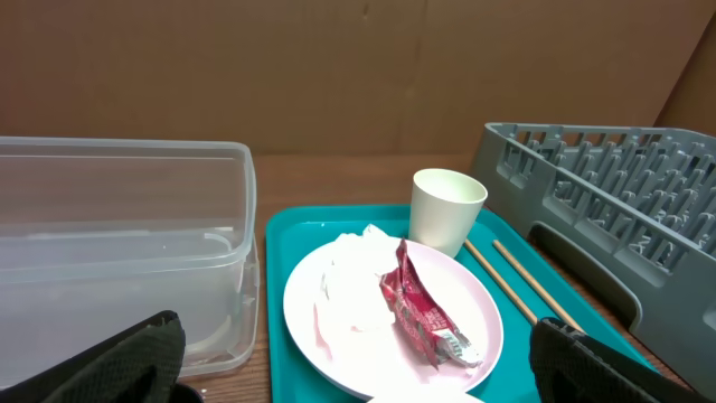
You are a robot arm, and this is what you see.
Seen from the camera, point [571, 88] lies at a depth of 73.0 cm.
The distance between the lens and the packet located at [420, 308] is 31.0 cm.
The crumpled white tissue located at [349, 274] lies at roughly 33.5 cm from the camera.
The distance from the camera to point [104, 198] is 35.9 cm.
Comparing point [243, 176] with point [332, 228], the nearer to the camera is point [243, 176].
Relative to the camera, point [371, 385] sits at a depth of 25.5 cm.
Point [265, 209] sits 46.1 cm from the camera.
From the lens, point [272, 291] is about 32.1 cm away.
